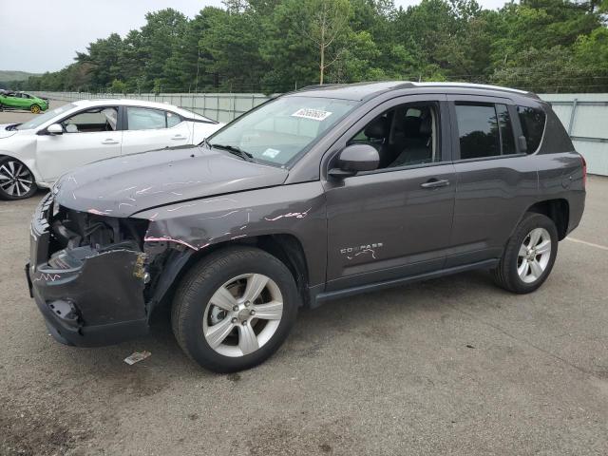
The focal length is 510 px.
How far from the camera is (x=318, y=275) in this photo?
10.9ft

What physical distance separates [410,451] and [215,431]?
98 centimetres

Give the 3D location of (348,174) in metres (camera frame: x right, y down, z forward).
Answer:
(0.28, -0.34, 3.24)

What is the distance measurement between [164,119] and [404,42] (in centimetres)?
5904

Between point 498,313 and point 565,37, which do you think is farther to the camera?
point 565,37

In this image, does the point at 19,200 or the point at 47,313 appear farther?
the point at 19,200

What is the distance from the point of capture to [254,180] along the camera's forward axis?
3.06 m

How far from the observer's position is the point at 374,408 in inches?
111

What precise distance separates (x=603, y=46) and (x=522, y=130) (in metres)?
29.5

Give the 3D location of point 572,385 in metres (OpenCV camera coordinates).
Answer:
(1.67, 0.98, 3.17)

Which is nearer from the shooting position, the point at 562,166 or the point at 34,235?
the point at 34,235

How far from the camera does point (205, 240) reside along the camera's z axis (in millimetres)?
2805

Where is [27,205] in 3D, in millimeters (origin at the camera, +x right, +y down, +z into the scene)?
(-4038, -326, 7418)

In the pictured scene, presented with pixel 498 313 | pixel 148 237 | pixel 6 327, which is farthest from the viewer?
pixel 498 313

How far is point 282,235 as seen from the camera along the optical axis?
3182 mm

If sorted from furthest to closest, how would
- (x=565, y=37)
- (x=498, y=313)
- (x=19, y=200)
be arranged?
(x=565, y=37)
(x=19, y=200)
(x=498, y=313)

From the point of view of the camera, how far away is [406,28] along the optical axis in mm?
64812

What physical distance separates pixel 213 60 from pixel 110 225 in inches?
2511

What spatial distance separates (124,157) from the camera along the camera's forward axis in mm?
3723

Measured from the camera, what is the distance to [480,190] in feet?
13.0

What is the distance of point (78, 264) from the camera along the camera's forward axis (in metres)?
2.77

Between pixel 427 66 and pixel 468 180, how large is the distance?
55541 mm

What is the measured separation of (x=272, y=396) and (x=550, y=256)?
3139 millimetres
